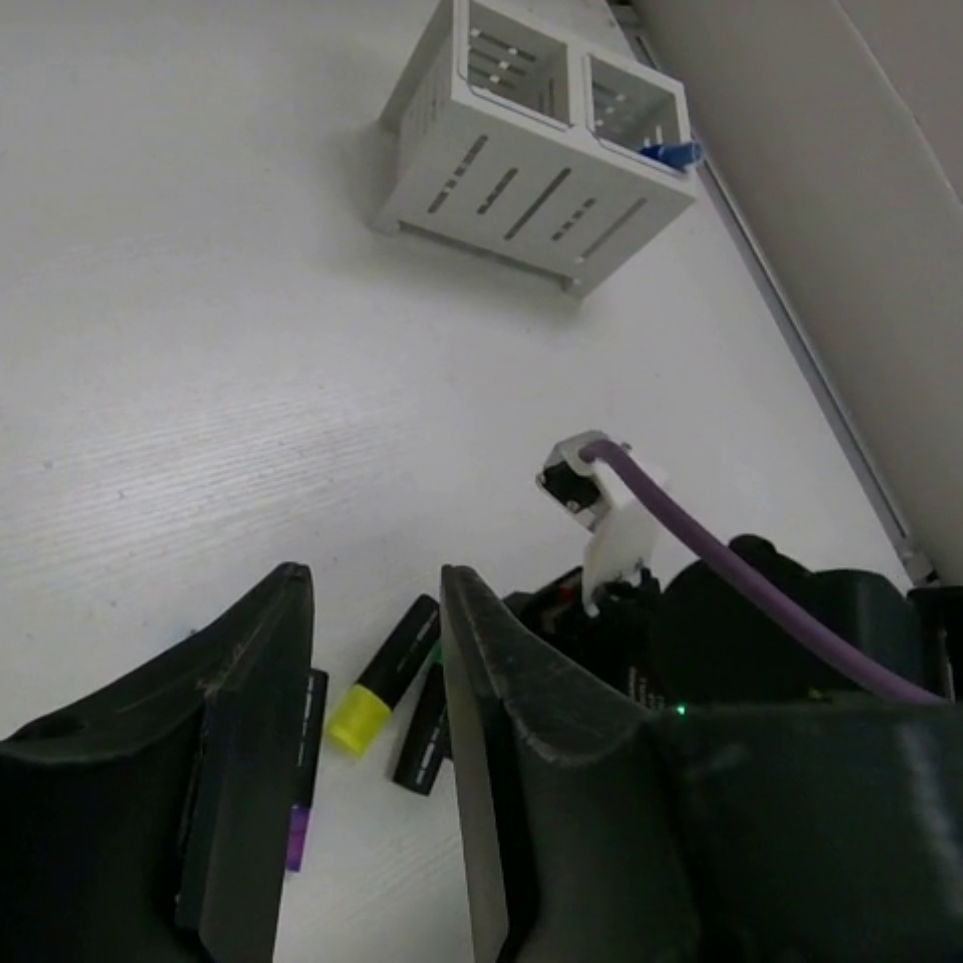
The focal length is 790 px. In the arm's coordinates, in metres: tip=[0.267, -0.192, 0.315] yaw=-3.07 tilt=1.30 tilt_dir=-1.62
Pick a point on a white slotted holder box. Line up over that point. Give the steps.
White slotted holder box: at (522, 121)
Where the gripper would land: (162, 727)
Gap right in the picture ≈ 0.157 m
Gap up in the picture ≈ 0.347 m
Picture right, in the arm's axes = (cos(yaw), sin(yaw)) = (cos(-3.07), sin(-3.07)) = (-0.997, -0.072)
Picture up, in the arm's axes = (-sin(yaw), cos(yaw)) = (0.072, -0.997)
Move = gap right × picture right + gap up × picture up = 0.157 × (-0.997, -0.072) + 0.347 × (0.072, -0.997) = (-0.132, -0.357) m
New position = tip + move = (0.267, -0.192) + (-0.132, -0.357) = (0.135, -0.549) m
Length of the move = √((-0.132)² + (-0.357)²) = 0.381 m
Already lined up (within 0.02 m)? 0.381 ≥ 0.02, so no
